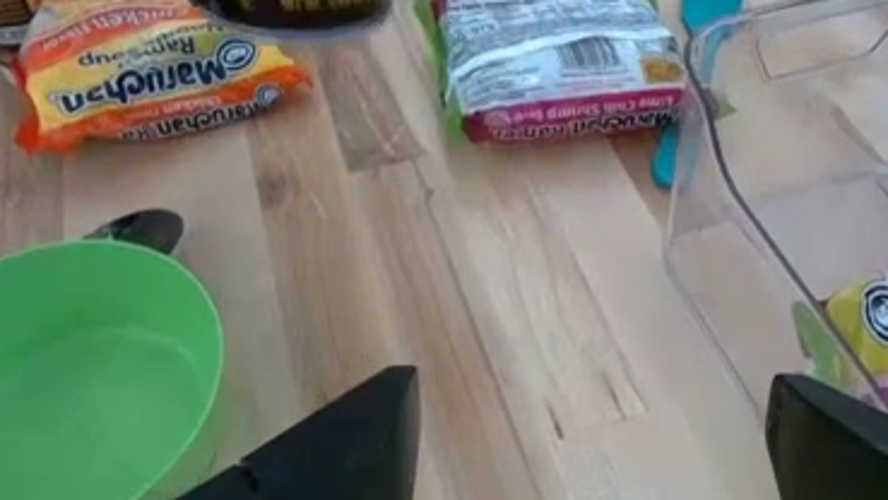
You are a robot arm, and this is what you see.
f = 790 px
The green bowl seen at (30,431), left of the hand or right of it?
Left
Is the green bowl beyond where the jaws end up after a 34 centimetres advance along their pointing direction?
No
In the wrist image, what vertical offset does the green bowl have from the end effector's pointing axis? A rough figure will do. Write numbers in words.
Down: eleven centimetres
